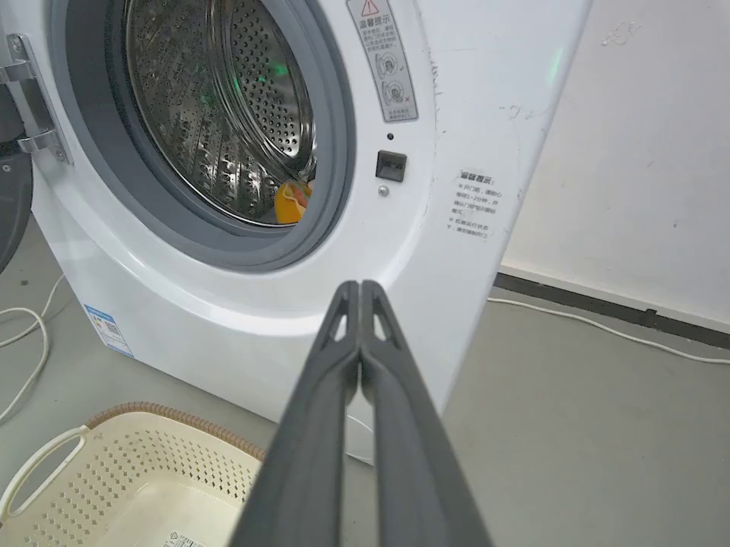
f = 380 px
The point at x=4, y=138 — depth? Maybe 36.6 centimetres.
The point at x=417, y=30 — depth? Maybe 22.5 centimetres.
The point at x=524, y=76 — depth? Maybe 20.9 centimetres.
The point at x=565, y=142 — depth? Maybe 69.3 centimetres.
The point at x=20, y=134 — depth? Maybe 38.3 centimetres.
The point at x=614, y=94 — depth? Maybe 62.4 centimetres.
